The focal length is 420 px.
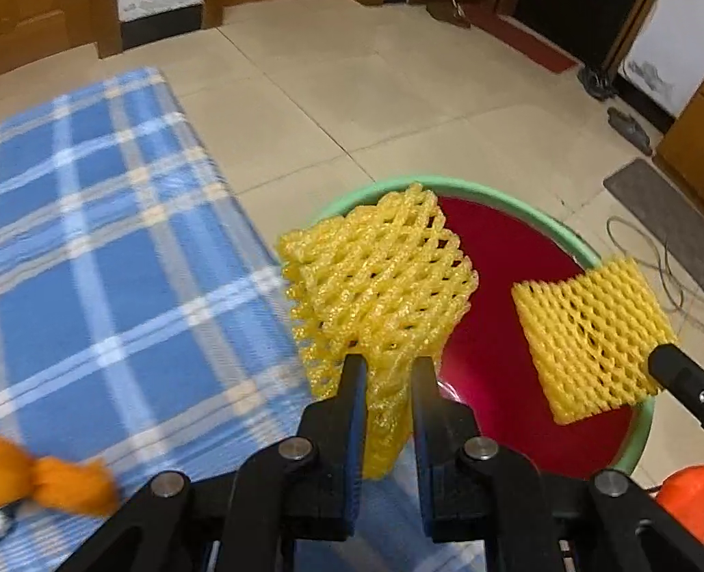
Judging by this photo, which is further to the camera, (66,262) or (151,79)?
(151,79)

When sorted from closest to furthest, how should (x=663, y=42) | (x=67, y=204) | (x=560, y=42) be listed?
(x=67, y=204), (x=663, y=42), (x=560, y=42)

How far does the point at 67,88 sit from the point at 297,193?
1.01 m

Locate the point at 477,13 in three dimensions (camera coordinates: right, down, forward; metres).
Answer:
(0.740, -1.671, 2.105)

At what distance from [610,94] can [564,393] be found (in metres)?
2.28

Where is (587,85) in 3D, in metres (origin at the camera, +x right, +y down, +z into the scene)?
(1.208, -1.036, 1.757)

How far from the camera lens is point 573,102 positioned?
1636mm

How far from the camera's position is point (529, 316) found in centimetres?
19.4

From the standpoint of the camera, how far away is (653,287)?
3.416ft

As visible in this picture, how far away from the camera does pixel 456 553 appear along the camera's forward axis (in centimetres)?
14.5

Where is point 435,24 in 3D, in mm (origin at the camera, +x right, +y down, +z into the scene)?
(401, -1332, 1824)

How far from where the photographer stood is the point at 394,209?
14.2 centimetres

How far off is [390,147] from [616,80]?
5.586ft

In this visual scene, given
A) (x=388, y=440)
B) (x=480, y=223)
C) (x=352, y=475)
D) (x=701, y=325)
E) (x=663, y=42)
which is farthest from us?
(x=663, y=42)

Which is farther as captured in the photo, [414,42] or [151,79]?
[414,42]

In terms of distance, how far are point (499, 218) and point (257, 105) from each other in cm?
109.7

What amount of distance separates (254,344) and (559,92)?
6.656 ft

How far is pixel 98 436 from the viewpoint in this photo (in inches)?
5.84

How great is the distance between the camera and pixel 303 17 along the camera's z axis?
1.62m

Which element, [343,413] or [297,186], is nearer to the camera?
[343,413]

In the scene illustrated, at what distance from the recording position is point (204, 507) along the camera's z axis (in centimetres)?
6.9

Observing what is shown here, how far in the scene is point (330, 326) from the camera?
0.12m

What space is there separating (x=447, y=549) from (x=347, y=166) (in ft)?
3.42
